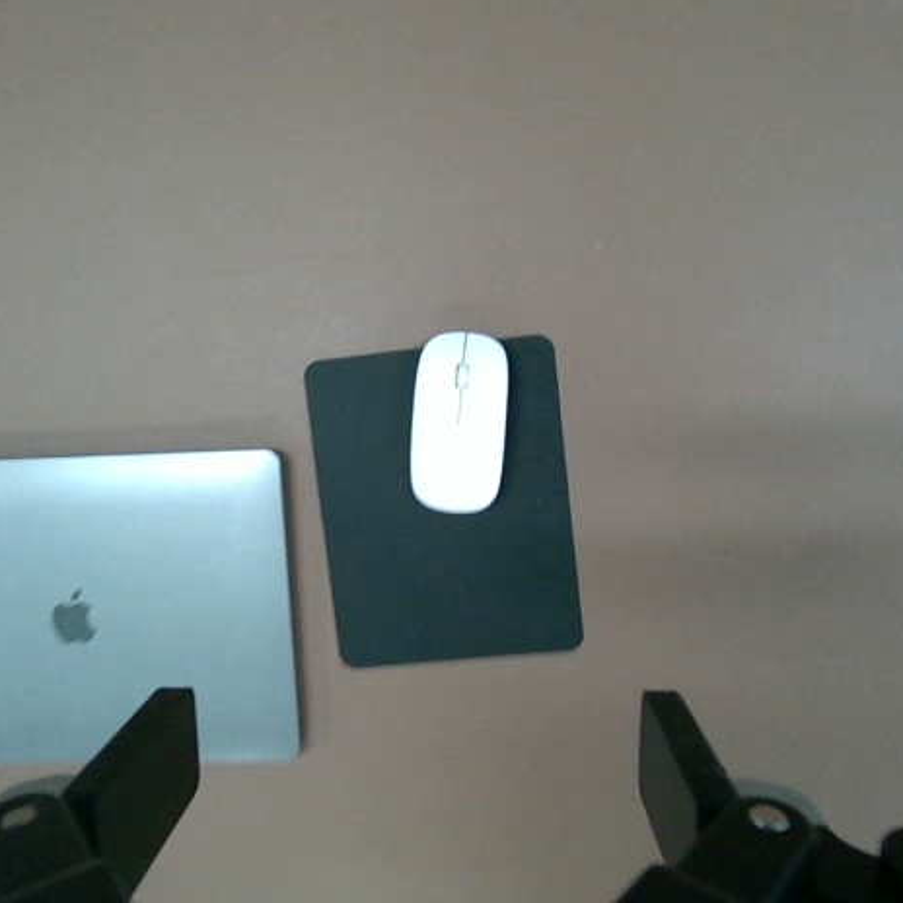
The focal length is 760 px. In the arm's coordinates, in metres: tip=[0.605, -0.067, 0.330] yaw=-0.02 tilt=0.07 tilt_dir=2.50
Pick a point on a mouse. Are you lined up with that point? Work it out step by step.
Mouse: at (462, 372)
Going straight down, the gripper lands at: (481, 515)
Gap right in the picture ≈ -0.009 m
Gap up in the picture ≈ 0.093 m
Picture right, in the arm's axes = (cos(yaw), sin(yaw)) = (cos(-0.02), sin(-0.02)) = (1.000, -0.020)
Picture up, in the arm's axes = (-sin(yaw), cos(yaw)) = (0.020, 1.000)
Move = gap right × picture right + gap up × picture up = -0.009 × (1.000, -0.020) + 0.093 × (0.020, 1.000) = (-0.007, 0.093) m
Goal = tip + move = (0.605, -0.067) + (-0.007, 0.093) = (0.598, 0.026) m
Length of the move = √((-0.007)² + 0.093²) = 0.093 m
Lined up (within 0.02 m)? 0.093 ≥ 0.02, so no
